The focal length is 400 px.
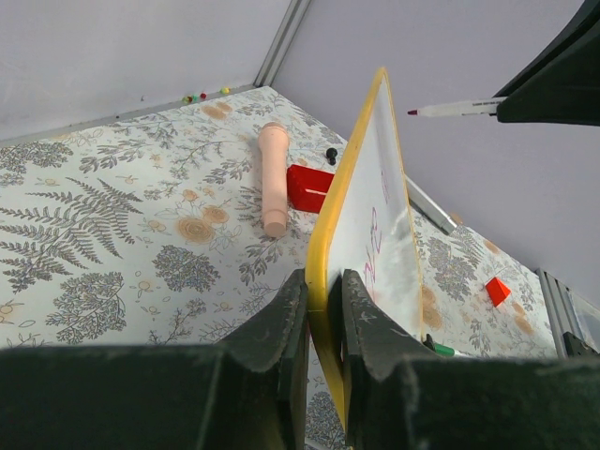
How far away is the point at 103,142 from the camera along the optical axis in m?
0.48

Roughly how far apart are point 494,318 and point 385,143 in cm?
42.7

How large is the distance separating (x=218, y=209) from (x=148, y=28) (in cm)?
24.5

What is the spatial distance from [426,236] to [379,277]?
0.51 m

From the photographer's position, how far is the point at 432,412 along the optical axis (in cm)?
3.1

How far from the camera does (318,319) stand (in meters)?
0.12

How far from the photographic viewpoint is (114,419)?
1.25 inches

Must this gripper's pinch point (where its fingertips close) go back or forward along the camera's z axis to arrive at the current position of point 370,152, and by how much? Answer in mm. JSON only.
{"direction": "forward", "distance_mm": 92}

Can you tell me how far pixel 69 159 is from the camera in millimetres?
433

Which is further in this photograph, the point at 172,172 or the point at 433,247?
the point at 433,247

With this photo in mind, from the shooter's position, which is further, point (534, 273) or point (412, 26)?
point (534, 273)

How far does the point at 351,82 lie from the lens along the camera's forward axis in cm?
83.5

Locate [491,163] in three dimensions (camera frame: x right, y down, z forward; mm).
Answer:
(392, -125, 795)

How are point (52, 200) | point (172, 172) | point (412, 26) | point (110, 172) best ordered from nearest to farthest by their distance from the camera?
point (52, 200), point (110, 172), point (172, 172), point (412, 26)

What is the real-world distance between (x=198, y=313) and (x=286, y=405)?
31.3cm

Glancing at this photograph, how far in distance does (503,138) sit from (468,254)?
9.73 inches

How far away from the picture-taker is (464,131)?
0.79 meters

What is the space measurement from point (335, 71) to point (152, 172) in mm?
506

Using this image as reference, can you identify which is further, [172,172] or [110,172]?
[172,172]

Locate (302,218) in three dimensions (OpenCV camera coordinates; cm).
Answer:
(0.4, -0.8, 55.5)

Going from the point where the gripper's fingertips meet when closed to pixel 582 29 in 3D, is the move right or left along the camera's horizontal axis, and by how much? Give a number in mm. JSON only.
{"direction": "right", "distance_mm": 175}

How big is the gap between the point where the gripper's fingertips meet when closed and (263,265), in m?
0.30

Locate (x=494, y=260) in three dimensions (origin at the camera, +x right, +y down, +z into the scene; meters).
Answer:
(0.383, 0.069, 0.764)

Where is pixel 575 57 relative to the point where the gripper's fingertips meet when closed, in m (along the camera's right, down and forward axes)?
(0.163, -0.125, 0.090)

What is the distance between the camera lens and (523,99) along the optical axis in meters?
0.26

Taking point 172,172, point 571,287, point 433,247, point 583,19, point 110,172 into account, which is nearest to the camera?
point 583,19

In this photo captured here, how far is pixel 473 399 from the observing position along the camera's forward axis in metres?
0.03
